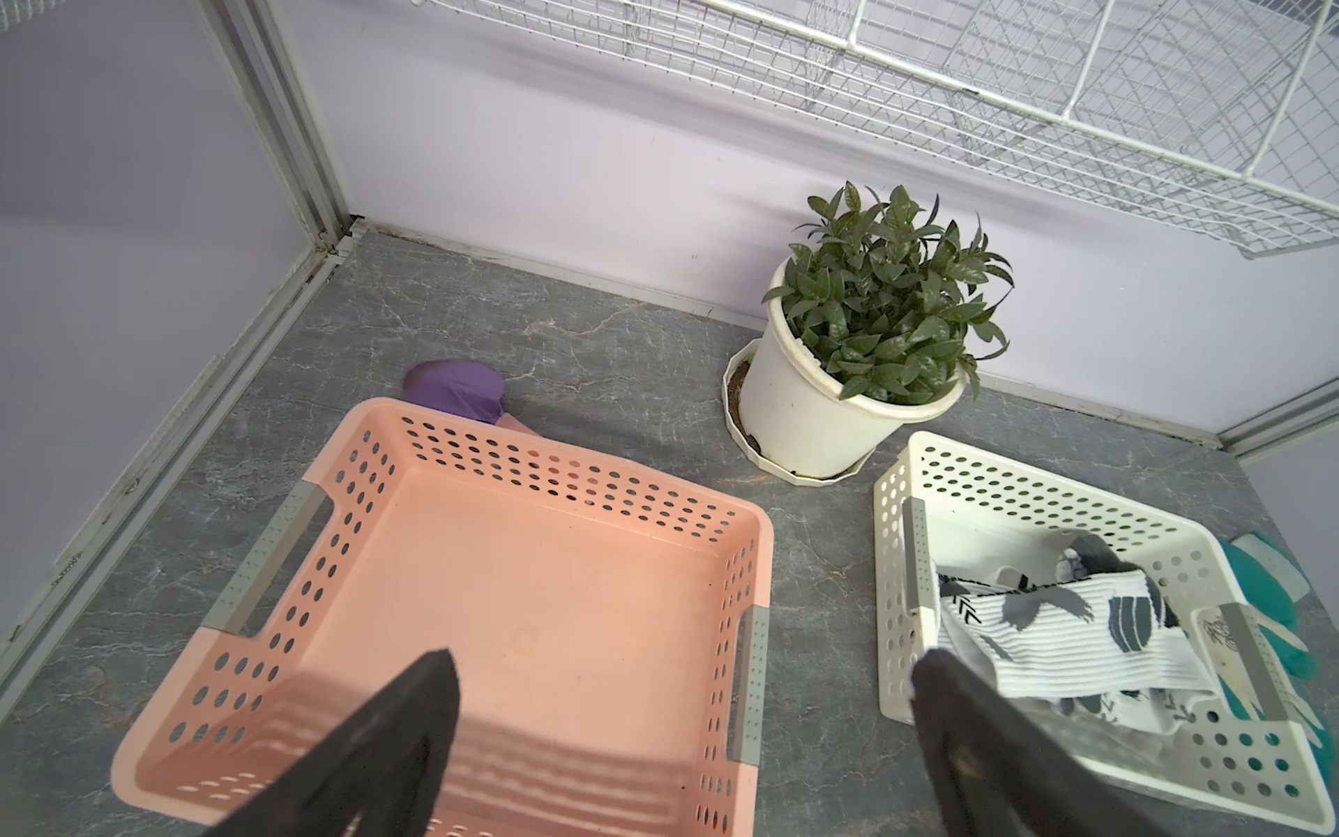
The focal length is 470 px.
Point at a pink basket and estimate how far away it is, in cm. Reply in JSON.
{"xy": [551, 452], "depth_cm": 33.6}
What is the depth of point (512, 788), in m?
0.293
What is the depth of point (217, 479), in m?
0.352
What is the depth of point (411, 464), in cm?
37.3
